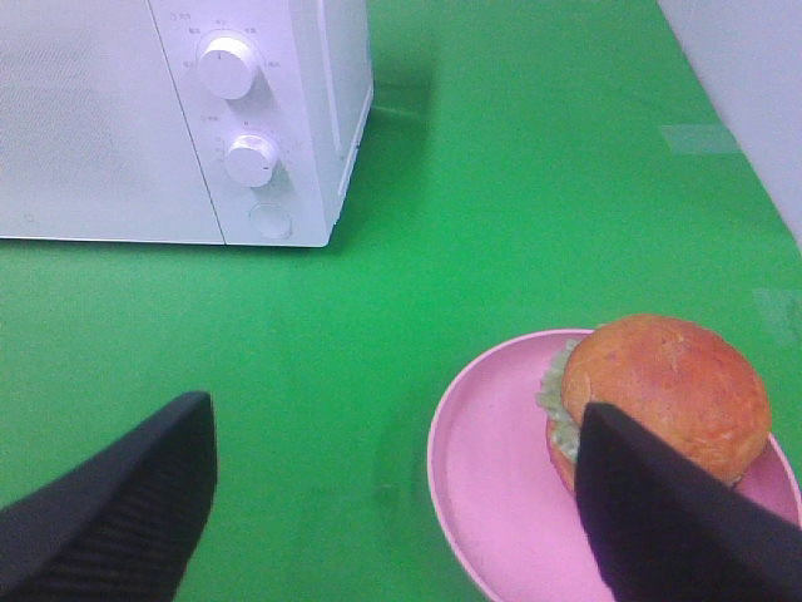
For the fingers to line up with the burger, the hand should shift 13.2 centimeters to the right.
The pink plate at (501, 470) sits 29.5 centimeters from the gripper's fingertips.
To be level with the burger, the gripper must still advance 16.7 centimeters.
